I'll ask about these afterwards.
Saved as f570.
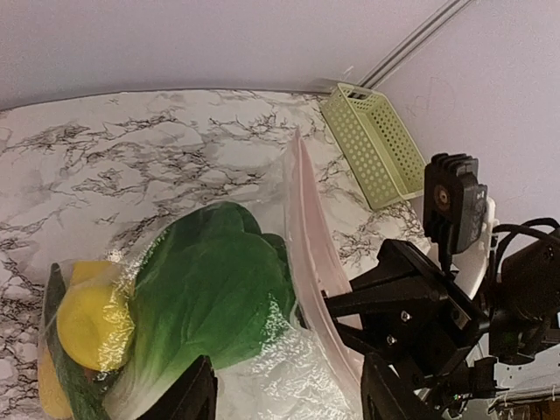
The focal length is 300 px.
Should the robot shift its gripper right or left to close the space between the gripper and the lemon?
left
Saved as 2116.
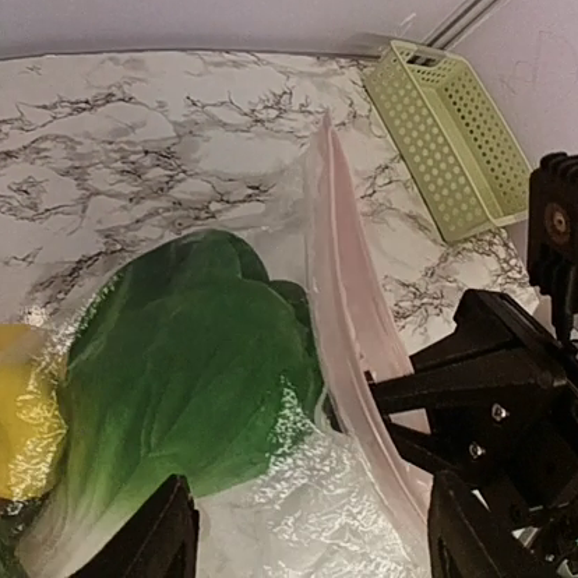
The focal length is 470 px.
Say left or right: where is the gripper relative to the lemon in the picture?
right
